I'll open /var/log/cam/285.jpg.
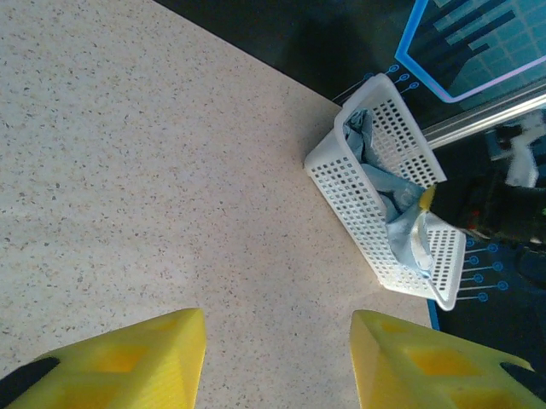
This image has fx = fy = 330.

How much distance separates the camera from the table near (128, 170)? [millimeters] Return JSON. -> {"estimate_mm": 333}
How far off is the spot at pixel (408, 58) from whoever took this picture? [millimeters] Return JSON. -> {"estimate_mm": 552}
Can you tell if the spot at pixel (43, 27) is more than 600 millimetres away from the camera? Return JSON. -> {"estimate": false}
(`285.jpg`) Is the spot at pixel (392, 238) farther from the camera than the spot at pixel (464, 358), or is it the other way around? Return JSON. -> {"estimate": "spot at pixel (392, 238)"}
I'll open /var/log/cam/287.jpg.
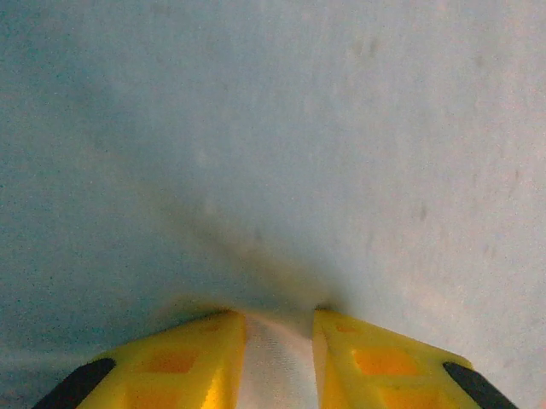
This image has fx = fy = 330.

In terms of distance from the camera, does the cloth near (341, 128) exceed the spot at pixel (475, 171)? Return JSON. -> {"estimate": false}
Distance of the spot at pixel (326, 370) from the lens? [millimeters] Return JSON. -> {"estimate_mm": 70}
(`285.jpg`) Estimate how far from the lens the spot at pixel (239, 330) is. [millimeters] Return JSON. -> {"estimate_mm": 367}
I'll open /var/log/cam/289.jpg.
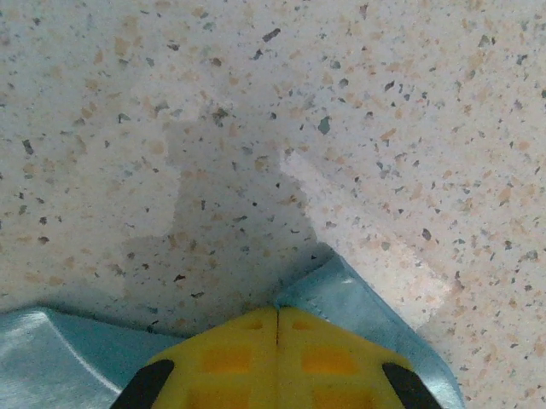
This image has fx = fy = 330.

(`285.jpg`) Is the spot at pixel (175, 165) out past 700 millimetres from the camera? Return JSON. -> {"estimate": false}
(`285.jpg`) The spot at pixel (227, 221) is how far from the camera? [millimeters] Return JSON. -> {"estimate_mm": 398}
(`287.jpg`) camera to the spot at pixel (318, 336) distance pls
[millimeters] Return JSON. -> {"estimate_mm": 81}
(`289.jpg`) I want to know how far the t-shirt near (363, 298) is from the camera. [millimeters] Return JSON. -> {"estimate_mm": 90}
